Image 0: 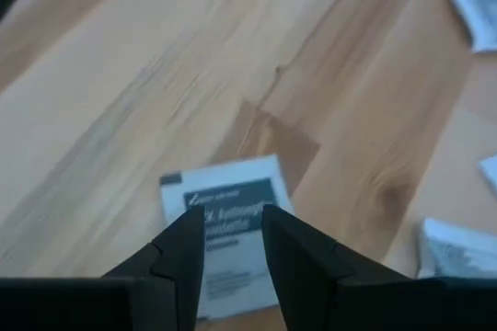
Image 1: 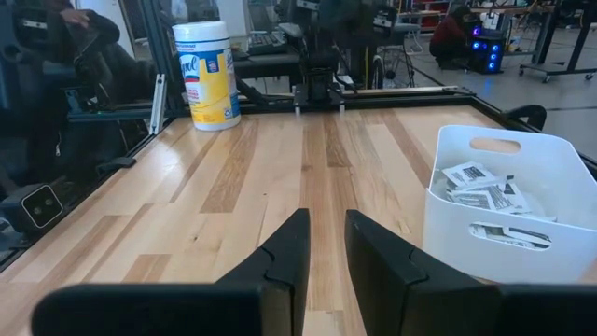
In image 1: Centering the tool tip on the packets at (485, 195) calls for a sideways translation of twenty-one centimetres to the right.
